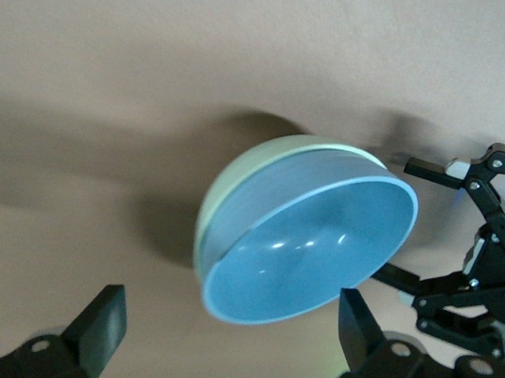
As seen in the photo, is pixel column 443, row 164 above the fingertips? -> yes
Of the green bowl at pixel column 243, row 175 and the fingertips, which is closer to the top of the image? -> the green bowl at pixel column 243, row 175
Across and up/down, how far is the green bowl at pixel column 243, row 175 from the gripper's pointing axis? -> right: 0.4 centimetres; up: 5.6 centimetres
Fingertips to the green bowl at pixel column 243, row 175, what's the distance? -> 6.6 centimetres
